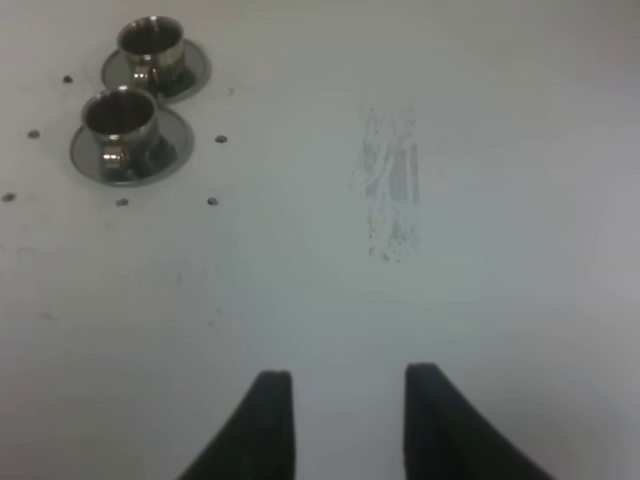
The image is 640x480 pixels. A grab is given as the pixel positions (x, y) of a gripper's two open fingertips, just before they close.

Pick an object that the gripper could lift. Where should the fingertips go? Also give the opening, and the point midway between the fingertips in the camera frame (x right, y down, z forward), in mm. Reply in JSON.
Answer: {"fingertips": [[121, 187], [160, 109]], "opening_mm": 87, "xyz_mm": [-138, -77, 474]}

